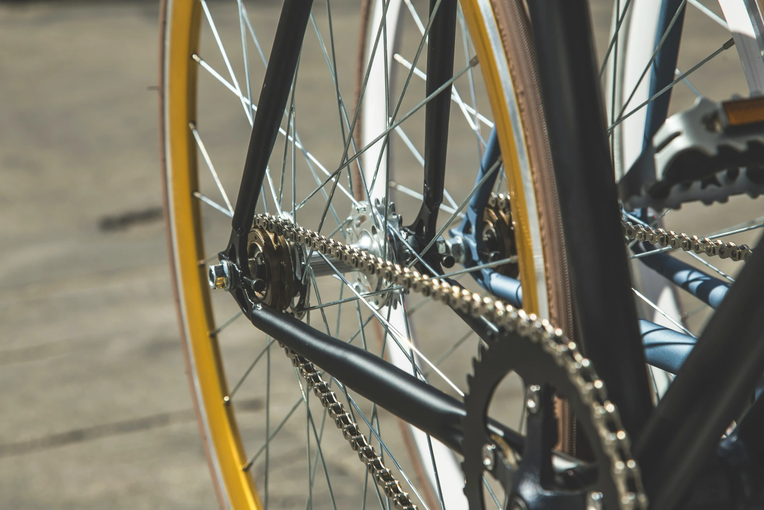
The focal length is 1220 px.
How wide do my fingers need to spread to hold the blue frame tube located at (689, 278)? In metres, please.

0.02 metres.

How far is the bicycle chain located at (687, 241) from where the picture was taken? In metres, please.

0.95 metres.

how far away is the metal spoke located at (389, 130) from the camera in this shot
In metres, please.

0.95 metres.

